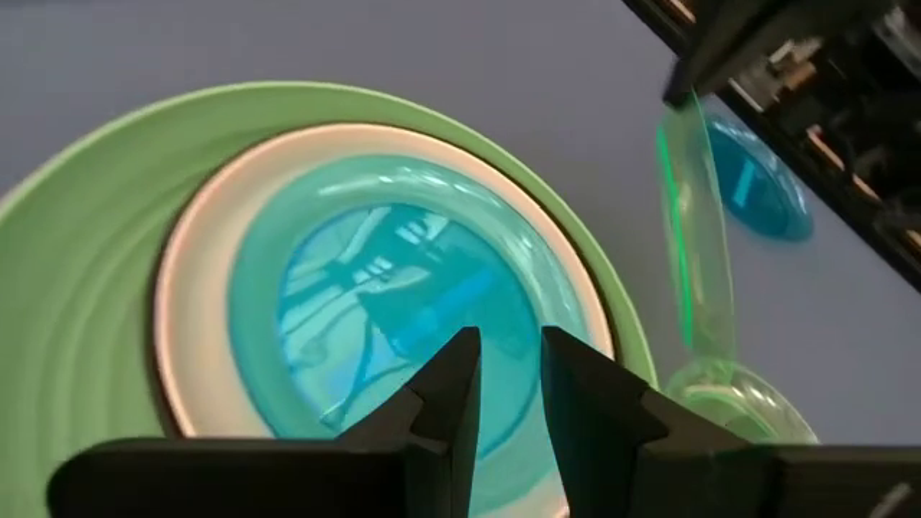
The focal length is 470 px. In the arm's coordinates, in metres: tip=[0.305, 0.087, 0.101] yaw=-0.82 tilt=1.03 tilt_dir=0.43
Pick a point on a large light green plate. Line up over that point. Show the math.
Large light green plate: pixel (87, 331)
Going straight down, the gripper lands at: (364, 449)
Gap right in the image ~ -0.103 m
Gap up in the image ~ 0.023 m
Image right, in the arm's axes = (cos(yaw), sin(yaw)) = (cos(-0.82), sin(-0.82)) = (0.682, -0.731)
Image up, in the arm's axes = (-sin(yaw), cos(yaw)) = (0.731, 0.682)
Move = gap right * image right + gap up * image up = -0.103 * (0.682, -0.731) + 0.023 * (0.731, 0.682) = (-0.053, 0.091) m
Target = tip + move = (0.305, 0.087) + (-0.053, 0.091) = (0.252, 0.178) m
Distance to move = sqrt((-0.053)**2 + 0.091**2) = 0.105 m
Already lined up (within 0.02 m)? 0.105 >= 0.02, so no
